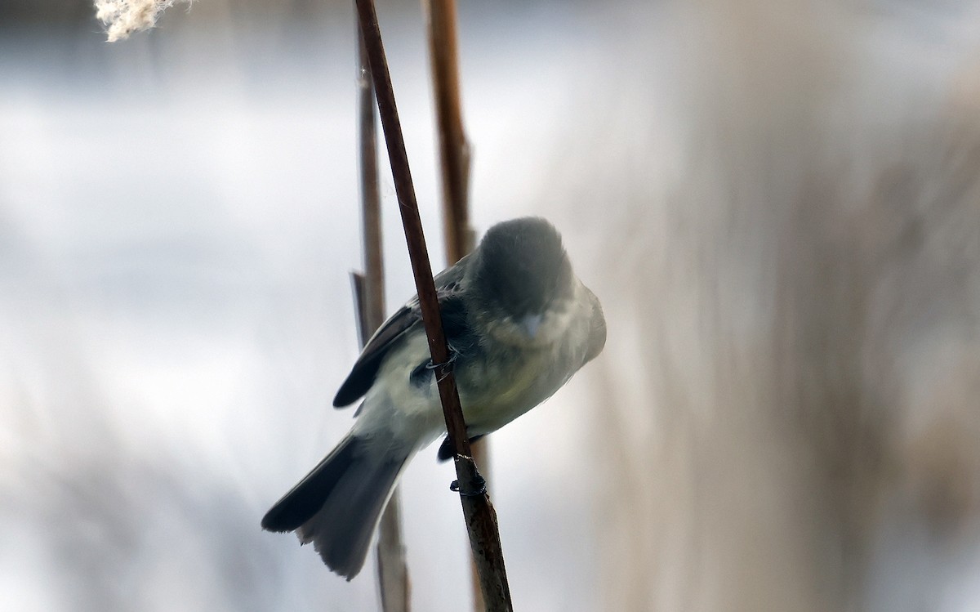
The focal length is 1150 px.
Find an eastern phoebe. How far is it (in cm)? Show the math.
Pixel: (494, 380)
Endpoints: (297, 533), (564, 253)
Apparent span = sqrt((564 - 297)^2 + (533 - 253)^2) = 387 px
Physical span: about 13.8 cm
Distance = focal length * physical span / apparent span = 1150 * 13.8 / 387 = 41.0 cm
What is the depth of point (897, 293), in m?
0.49
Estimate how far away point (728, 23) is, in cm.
52.8
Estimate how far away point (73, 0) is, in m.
0.52
